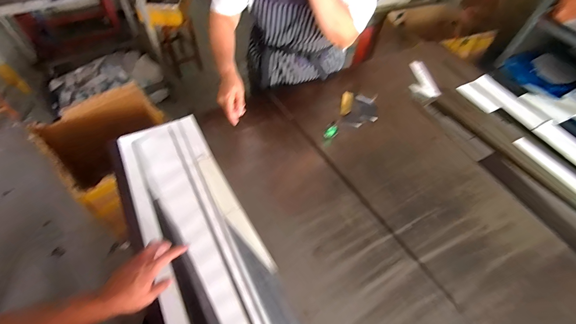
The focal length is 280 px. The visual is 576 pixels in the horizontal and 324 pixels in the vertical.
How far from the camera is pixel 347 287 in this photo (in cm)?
68.2

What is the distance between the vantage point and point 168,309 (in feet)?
1.97

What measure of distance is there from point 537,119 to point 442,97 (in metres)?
0.36

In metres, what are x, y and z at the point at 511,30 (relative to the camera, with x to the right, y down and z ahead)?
(1.347, -0.796, 1.699)

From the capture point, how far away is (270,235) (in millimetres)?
758

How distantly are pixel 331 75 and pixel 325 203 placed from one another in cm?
60.9

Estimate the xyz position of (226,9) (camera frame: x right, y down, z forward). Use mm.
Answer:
(-184, -459, 847)

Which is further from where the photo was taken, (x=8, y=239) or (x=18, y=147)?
(x=18, y=147)

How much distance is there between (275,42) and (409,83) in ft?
1.87

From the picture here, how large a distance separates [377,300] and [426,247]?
207mm

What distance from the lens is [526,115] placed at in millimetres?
1077

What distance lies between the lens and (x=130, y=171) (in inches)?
32.09

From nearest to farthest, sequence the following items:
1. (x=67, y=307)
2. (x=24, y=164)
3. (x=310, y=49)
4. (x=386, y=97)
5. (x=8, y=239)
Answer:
(x=67, y=307) < (x=310, y=49) < (x=386, y=97) < (x=8, y=239) < (x=24, y=164)

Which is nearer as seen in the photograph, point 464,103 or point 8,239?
point 464,103

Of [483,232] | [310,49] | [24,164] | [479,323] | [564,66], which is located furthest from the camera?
[564,66]

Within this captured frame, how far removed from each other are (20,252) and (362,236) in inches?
65.23

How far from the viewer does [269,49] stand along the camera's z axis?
3.256 feet

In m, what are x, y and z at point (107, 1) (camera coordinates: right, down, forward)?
(-1.399, -1.242, 2.182)

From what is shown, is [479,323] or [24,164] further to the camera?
[24,164]

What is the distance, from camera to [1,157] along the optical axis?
5.456 feet

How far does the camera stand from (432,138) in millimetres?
981

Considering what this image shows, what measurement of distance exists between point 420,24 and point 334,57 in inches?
53.68

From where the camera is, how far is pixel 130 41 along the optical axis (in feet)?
6.54
